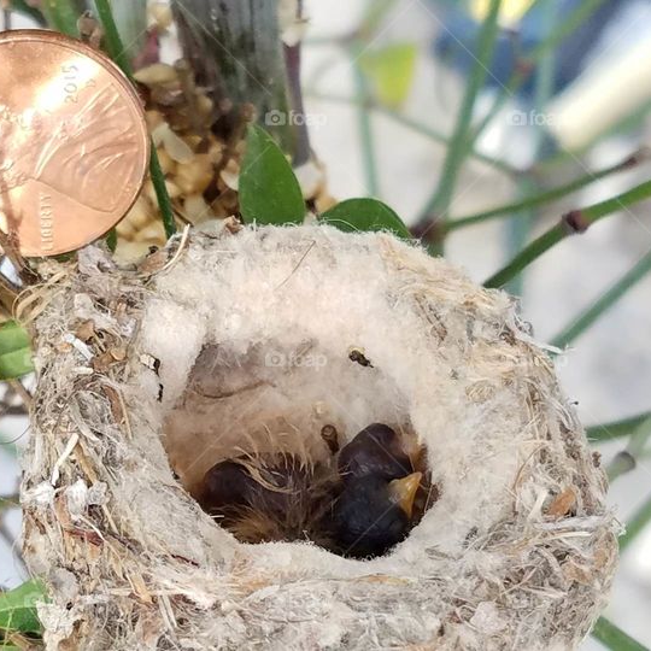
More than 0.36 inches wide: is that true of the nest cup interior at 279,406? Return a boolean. true
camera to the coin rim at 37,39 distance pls 10.7 centimetres
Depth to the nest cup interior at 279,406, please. 13.4 centimetres
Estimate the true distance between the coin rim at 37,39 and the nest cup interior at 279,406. 4.5 centimetres
